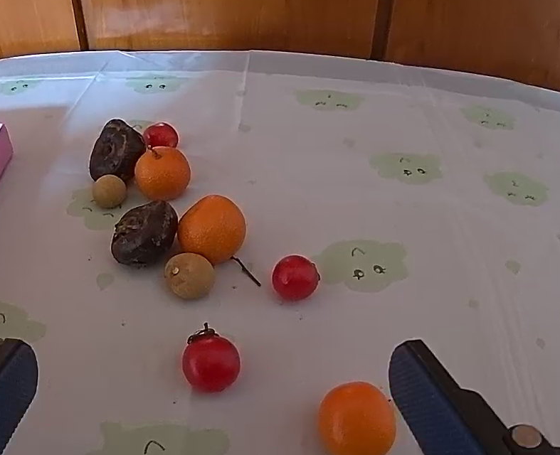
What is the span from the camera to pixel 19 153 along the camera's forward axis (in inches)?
13.10

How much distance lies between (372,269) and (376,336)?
0.166ft

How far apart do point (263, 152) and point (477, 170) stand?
7.75 inches

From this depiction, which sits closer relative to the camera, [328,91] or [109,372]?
[109,372]

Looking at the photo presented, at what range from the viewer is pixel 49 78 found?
1.423ft

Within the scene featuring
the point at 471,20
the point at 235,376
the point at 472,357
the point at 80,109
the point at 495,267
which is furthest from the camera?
the point at 471,20

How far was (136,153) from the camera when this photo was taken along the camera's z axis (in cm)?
30.4

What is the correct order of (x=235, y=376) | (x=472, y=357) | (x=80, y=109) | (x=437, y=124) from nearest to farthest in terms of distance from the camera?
(x=235, y=376), (x=472, y=357), (x=80, y=109), (x=437, y=124)

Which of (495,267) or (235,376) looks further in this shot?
(495,267)

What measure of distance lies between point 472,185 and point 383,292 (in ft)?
0.502

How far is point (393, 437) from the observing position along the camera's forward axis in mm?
177

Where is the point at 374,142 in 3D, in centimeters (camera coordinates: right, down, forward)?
(8.7, -7.6, 38.5)

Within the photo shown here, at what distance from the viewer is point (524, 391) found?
0.219 meters

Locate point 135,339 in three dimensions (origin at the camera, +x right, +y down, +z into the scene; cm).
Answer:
(-7.8, 6.2, 22.5)

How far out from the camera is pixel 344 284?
0.268m

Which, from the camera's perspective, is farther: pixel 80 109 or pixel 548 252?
pixel 80 109

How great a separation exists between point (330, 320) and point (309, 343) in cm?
2.0

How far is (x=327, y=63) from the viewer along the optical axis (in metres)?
0.490

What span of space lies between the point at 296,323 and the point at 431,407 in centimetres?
15.9

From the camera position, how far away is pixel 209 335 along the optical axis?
213 mm

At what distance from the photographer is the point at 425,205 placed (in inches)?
12.97

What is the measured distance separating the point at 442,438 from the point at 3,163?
1.192 feet

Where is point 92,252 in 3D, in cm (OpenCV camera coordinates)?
(-12.2, 1.7, 26.7)
